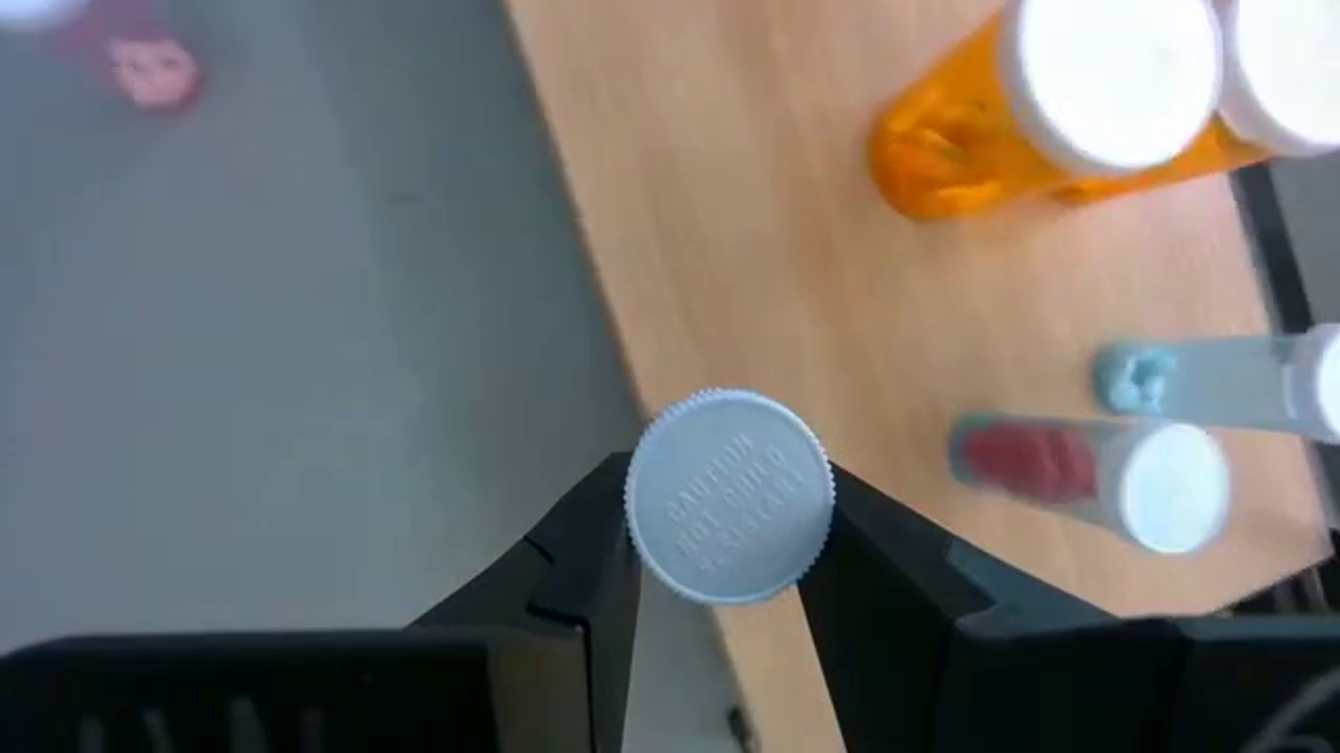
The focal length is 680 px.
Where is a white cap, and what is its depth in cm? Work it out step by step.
Position in the image: (727, 492)
Edges: (730, 390), (730, 603)
Apparent size = 603 − 390 = 213 px
Actual size ≈ 2.6 cm
Distance from the camera = focal length × actual size ÷ apparent size = 680 × 2.6 ÷ 213 = 8.3 cm
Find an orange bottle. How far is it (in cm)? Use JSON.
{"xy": [1073, 95], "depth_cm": 12.3}
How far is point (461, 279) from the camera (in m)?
0.213
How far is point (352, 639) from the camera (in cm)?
3.5
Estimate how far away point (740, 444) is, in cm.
8.5
